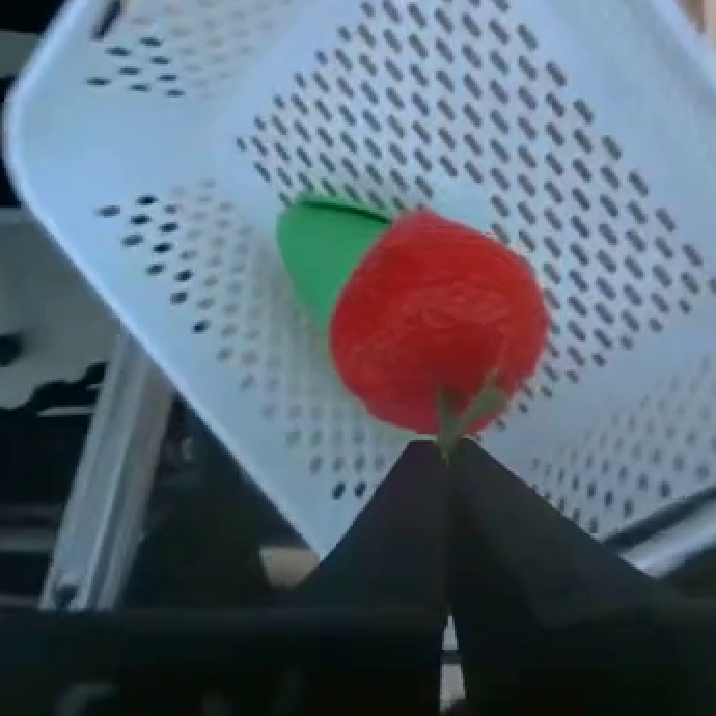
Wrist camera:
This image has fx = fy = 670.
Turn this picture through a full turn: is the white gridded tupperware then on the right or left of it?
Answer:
right
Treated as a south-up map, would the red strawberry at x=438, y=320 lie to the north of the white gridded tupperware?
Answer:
yes
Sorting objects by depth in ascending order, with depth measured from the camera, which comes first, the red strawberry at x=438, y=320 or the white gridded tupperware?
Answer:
the red strawberry
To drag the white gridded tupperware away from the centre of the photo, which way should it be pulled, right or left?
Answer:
right
